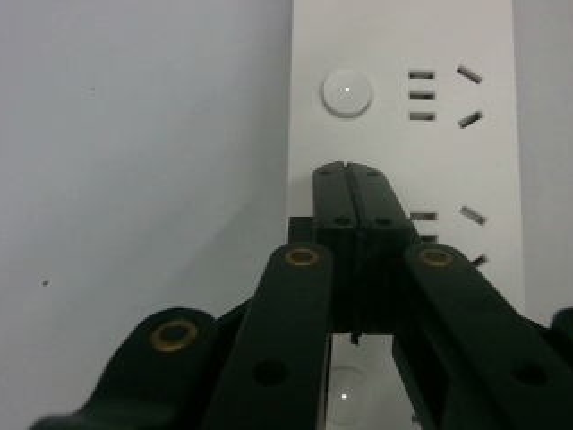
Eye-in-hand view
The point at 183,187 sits 14.5 centimetres from the camera.
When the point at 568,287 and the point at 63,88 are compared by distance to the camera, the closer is the point at 568,287.
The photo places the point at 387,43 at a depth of 11.5 centimetres.
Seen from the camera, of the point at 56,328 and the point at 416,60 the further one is the point at 56,328.
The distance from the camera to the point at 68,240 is 14.5 centimetres.
